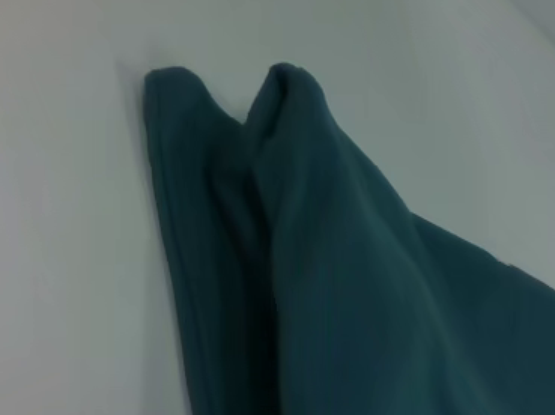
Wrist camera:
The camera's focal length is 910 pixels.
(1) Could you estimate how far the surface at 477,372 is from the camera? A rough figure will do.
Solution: 41 centimeters
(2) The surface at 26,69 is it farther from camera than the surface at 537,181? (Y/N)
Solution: N
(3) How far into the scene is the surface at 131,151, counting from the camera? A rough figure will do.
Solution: 31 centimeters
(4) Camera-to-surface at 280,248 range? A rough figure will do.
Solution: 31 centimeters
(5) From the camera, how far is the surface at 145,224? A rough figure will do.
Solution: 29 centimeters
